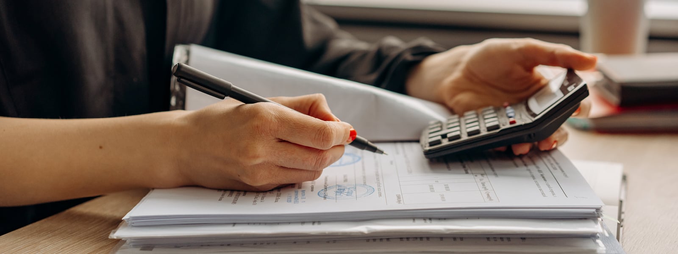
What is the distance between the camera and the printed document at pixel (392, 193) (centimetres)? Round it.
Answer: 43
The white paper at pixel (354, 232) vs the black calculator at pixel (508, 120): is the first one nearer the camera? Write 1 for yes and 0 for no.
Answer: 1
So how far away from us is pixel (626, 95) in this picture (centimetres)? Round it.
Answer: 69
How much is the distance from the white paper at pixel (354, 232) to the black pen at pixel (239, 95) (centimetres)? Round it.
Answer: 12
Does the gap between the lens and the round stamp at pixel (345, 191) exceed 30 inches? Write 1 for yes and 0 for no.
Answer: 0
